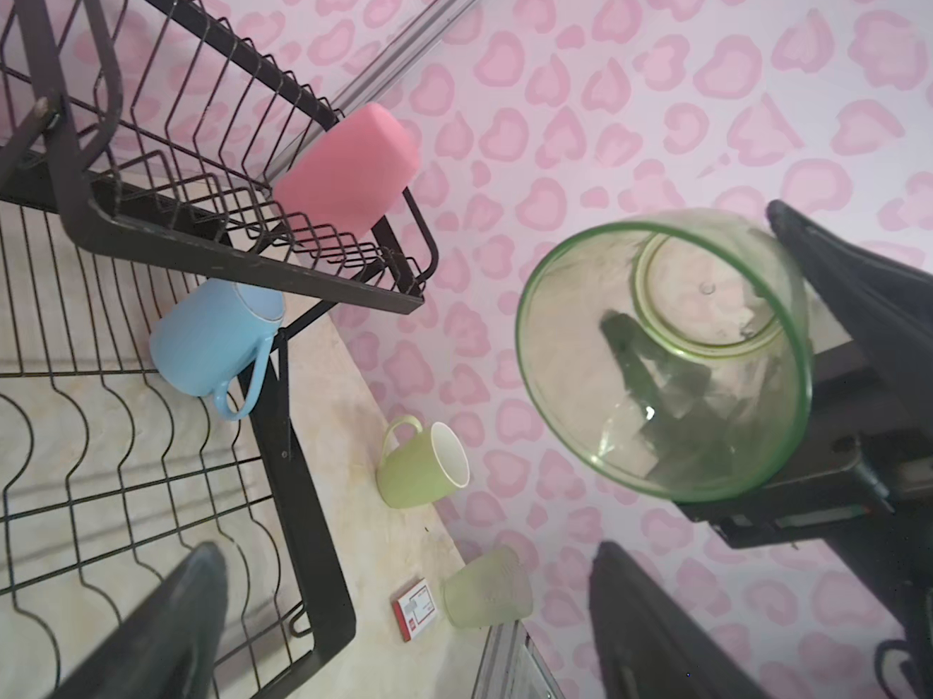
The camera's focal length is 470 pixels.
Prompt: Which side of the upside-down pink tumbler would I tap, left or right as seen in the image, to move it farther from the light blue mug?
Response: left

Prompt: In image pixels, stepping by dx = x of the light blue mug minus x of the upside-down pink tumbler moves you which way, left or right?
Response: left

